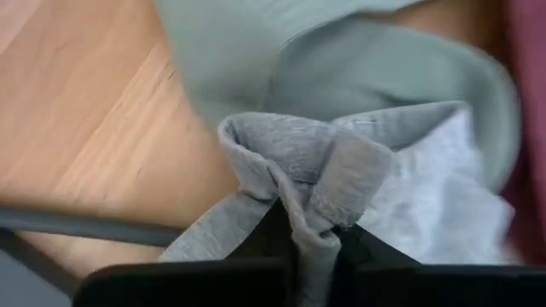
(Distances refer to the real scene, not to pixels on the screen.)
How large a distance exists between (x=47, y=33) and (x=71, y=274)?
0.11 metres

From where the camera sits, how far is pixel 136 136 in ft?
0.42

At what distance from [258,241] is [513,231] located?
0.499ft

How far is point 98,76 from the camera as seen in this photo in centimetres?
12.4

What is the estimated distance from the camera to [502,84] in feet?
0.41

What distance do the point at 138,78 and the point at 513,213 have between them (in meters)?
0.20

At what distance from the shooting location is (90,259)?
0.12 meters

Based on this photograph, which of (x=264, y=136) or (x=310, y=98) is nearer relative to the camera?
(x=264, y=136)

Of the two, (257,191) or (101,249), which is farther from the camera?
(101,249)

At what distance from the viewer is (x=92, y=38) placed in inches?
4.85

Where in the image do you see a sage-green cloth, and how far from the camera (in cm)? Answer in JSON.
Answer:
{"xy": [257, 51], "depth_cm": 11.6}

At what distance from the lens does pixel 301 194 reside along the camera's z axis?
0.09 m

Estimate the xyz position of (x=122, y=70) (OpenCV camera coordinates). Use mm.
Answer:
(-70, -39, 125)

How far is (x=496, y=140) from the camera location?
0.13m

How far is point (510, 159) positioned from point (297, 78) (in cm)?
10.8

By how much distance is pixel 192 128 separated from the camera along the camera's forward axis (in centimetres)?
13.1

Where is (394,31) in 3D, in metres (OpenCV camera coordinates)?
(0.057, -0.060, 0.131)
